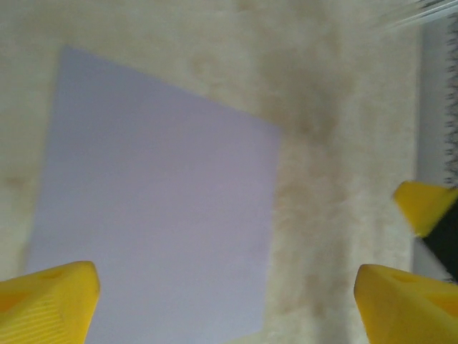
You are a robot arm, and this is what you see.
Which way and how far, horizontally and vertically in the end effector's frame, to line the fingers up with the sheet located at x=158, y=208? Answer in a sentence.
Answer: The in-plane displacement from the gripper axis to the sheet located at x=158, y=208 amounts to 1.9 in left and 1.4 in down.
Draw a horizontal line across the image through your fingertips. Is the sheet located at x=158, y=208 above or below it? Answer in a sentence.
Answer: The sheet located at x=158, y=208 appears above the fingertips in the image.
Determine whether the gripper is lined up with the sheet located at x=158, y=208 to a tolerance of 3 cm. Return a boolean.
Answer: false
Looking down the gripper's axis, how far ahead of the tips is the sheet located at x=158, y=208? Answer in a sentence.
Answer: Depth-wise, along the approach, the sheet located at x=158, y=208 lies in front of the fingers by 3.8 in.
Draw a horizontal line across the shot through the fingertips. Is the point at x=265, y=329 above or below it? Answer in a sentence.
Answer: The point at x=265, y=329 appears below the fingertips in the shot.
